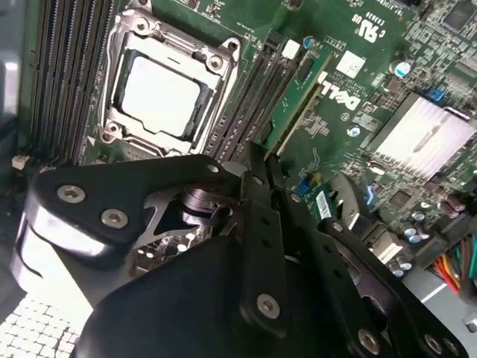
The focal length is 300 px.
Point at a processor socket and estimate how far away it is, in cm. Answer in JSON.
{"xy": [168, 87], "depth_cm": 18.2}
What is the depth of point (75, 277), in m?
0.068
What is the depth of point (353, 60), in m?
0.171
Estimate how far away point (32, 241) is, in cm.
7.3
